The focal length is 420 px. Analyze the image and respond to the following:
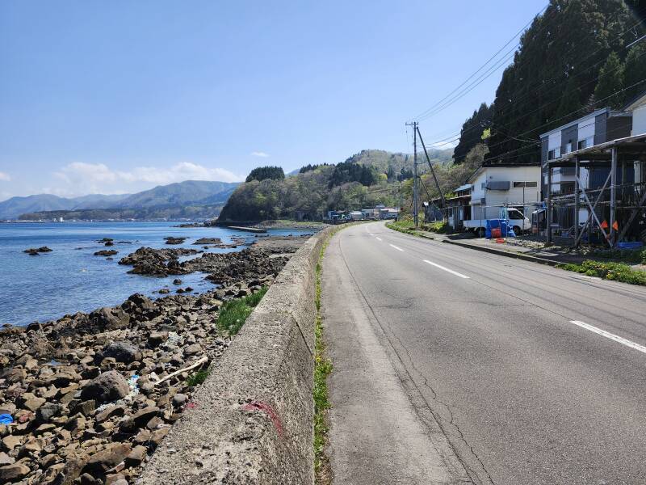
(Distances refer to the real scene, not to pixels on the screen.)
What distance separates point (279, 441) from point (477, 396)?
7.47 ft

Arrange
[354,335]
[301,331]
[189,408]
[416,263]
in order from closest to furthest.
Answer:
[189,408] → [301,331] → [354,335] → [416,263]

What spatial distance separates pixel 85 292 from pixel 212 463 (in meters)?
22.0

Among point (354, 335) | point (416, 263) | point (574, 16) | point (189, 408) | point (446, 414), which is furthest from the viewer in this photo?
point (574, 16)

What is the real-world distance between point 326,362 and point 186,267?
1065 inches

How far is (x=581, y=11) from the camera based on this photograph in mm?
43500

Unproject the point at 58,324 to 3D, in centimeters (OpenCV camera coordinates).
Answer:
(-843, 261, 1348)

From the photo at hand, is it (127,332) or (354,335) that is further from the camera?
(127,332)

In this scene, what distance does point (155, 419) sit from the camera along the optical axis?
4809 millimetres

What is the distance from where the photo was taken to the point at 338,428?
11.6 ft

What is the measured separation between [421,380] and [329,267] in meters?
10.3

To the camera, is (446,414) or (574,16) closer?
(446,414)

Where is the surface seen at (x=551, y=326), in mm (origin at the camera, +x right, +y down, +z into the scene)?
(3384, 1247, 6254)

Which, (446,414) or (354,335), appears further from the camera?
(354,335)

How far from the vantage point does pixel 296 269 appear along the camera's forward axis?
9180 millimetres

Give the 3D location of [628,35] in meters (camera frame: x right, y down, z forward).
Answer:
(29.35, -19.89, 40.62)

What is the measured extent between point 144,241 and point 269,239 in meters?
22.9

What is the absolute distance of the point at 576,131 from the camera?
26141 mm

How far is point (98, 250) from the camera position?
4853cm

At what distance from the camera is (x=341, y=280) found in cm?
1178

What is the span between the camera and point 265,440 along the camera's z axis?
7.59 ft

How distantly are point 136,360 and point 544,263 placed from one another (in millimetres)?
12836

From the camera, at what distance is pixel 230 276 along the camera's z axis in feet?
77.8
